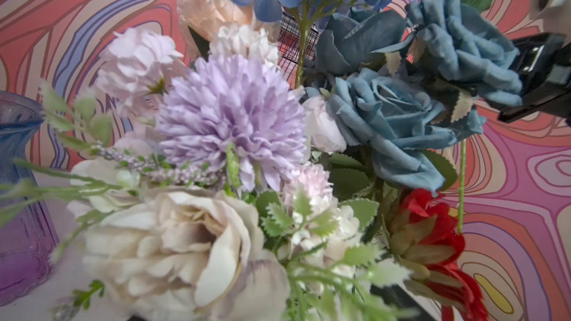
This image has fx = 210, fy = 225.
the lilac pompom at column 231, row 102 lateral position vs fingertips = left 1.8 cm
the lilac pompom at column 231, row 102 above/below tool axis (wrist cam) = up 7.3 cm
gripper advance to level with the lilac pompom at column 231, row 102 = 1.7 cm
